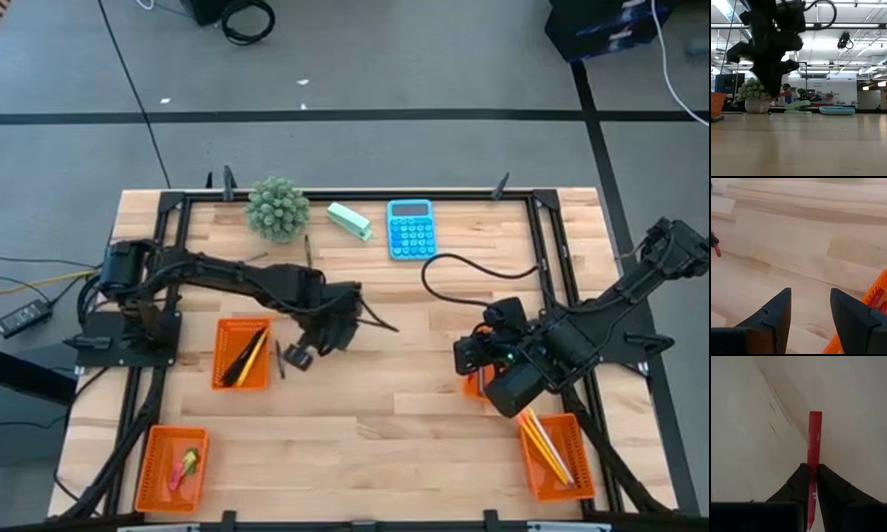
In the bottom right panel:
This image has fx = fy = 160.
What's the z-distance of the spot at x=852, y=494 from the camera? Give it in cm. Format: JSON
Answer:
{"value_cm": 6.5}
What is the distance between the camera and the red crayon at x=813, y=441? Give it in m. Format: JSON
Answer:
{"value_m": 0.102}
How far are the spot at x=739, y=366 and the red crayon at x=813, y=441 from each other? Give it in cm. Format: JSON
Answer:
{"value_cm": 11.8}
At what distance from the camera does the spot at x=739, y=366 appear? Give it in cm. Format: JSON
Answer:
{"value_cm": 15.8}
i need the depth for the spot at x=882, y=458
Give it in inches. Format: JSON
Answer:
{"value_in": 6.2}
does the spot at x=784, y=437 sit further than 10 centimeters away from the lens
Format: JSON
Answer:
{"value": true}
